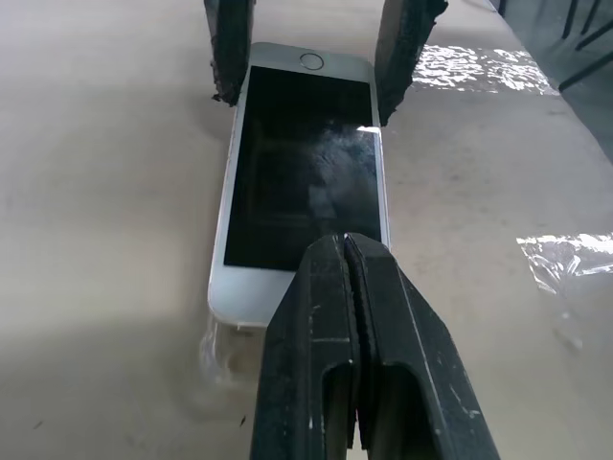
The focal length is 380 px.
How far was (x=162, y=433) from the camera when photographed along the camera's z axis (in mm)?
94

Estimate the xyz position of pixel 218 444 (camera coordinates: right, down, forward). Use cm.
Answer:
(-2.2, 5.4, 9.4)

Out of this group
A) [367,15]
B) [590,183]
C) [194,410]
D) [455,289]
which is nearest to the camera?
[194,410]

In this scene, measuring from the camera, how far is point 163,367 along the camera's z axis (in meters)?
0.10

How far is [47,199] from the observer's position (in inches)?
5.19

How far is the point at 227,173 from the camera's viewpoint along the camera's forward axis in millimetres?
128

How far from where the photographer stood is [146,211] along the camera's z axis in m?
0.13

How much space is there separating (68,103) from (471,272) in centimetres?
17.8

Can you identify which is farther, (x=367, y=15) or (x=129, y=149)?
(x=367, y=15)

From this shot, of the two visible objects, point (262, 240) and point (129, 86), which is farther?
point (129, 86)

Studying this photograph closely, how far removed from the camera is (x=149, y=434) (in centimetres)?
9.4

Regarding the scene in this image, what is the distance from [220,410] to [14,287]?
0.07 m

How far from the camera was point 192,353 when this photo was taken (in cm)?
10.6

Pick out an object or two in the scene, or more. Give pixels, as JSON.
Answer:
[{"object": "clear plastic phone case", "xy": [216, 351]}]

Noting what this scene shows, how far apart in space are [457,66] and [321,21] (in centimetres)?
8.6

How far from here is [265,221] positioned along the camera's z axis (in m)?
0.12

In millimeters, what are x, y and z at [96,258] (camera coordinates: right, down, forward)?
(-67, 9, 120)

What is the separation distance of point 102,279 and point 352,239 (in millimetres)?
80
